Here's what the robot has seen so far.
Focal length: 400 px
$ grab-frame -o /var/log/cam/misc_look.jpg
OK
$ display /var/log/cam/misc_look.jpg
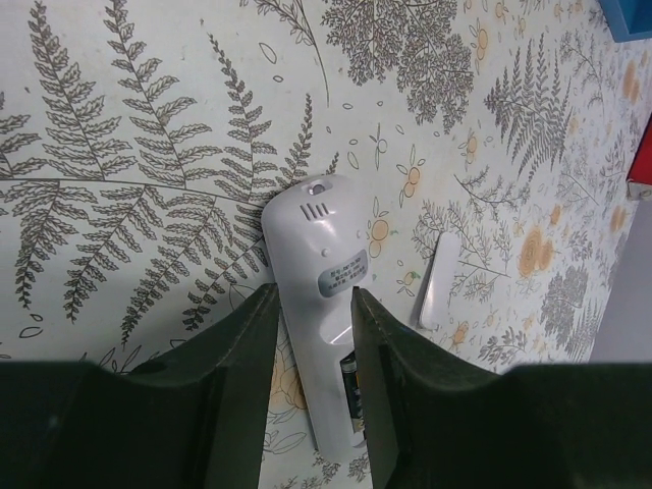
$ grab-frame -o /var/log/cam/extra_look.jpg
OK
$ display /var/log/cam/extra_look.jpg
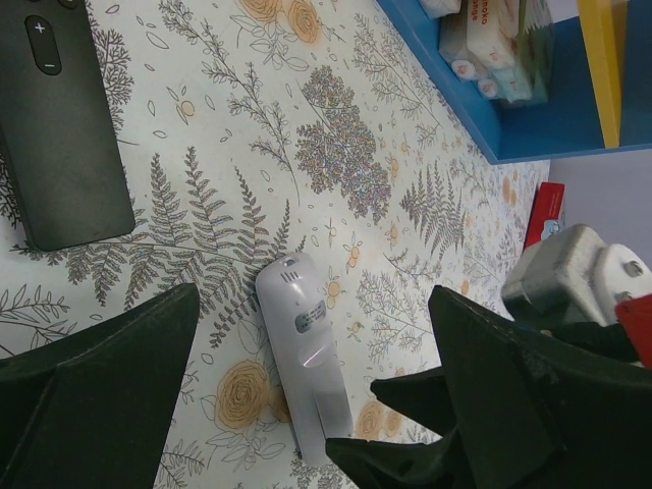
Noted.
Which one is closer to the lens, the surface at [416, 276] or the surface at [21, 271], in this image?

The surface at [21, 271].

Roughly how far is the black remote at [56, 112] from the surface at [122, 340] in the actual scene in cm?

10 cm.

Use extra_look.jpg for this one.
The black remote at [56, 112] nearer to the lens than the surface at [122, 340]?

No.

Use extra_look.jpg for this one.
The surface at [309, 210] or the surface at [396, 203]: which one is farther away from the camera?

The surface at [396, 203].

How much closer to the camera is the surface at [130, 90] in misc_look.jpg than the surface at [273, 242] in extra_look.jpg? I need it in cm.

13 cm.

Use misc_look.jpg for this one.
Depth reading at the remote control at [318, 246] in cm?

15 cm.

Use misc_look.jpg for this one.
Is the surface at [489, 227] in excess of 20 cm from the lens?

Yes.

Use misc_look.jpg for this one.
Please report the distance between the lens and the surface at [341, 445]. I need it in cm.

19 cm.

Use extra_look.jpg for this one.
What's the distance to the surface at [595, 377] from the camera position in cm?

7 cm.

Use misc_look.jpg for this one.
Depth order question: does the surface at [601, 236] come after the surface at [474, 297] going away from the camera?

Yes.

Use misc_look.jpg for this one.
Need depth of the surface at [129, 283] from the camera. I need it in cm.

13 cm.

